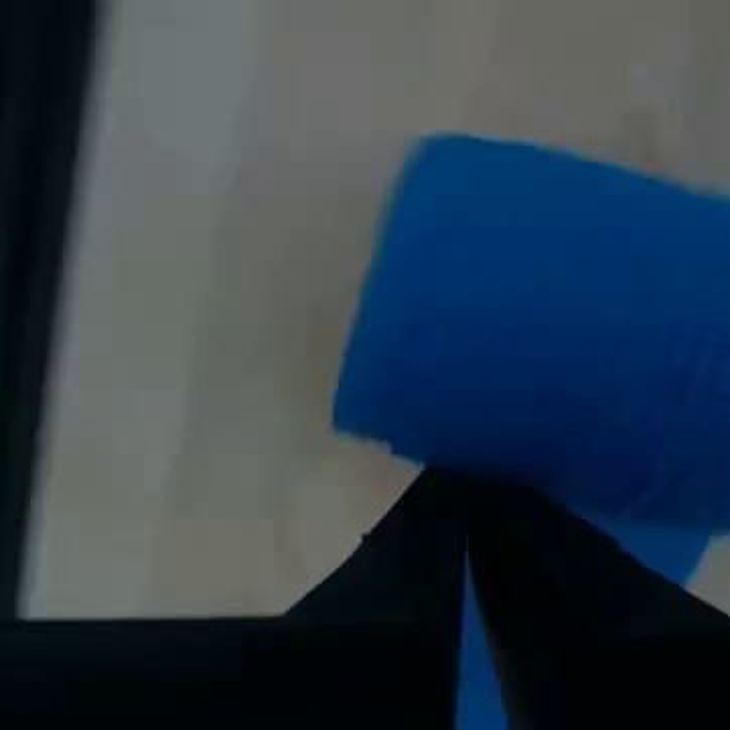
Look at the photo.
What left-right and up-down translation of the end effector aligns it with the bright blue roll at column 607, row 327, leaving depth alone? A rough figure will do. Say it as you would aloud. right by two centimetres and up by three centimetres
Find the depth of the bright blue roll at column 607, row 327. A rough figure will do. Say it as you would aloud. nine centimetres
